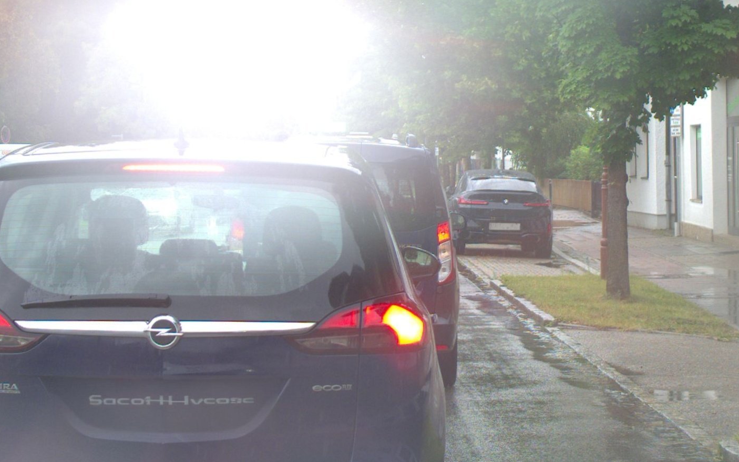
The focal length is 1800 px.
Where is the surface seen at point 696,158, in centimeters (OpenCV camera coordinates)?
(726, -160, 3991)

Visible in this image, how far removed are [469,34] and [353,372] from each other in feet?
151

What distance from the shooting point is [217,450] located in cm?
546

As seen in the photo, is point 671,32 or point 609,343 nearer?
point 609,343

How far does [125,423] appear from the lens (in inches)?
217

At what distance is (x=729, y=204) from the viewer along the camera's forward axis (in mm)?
35842

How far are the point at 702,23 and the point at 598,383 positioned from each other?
6.44 metres

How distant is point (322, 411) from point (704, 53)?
14.2 metres

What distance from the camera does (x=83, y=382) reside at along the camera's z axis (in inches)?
218

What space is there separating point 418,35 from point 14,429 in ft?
131

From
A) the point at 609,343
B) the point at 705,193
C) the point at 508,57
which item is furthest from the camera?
the point at 508,57

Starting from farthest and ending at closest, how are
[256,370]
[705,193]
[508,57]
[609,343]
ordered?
[508,57], [705,193], [609,343], [256,370]

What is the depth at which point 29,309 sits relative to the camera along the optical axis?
18.0 feet

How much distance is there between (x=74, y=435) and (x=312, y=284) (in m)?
0.84

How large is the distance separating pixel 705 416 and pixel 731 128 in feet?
82.0

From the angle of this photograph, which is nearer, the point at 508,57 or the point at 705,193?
the point at 705,193

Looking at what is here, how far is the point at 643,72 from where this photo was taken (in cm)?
1873

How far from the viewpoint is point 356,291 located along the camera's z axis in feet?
18.4

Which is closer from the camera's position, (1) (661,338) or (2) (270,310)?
(2) (270,310)

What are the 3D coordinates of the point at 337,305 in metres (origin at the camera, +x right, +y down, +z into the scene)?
(-0.10, 0.22, 5.47)

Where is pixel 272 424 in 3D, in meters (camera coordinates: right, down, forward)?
(-0.30, 0.59, 5.49)

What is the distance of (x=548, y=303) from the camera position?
2009cm

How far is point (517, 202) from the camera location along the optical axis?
1304 inches
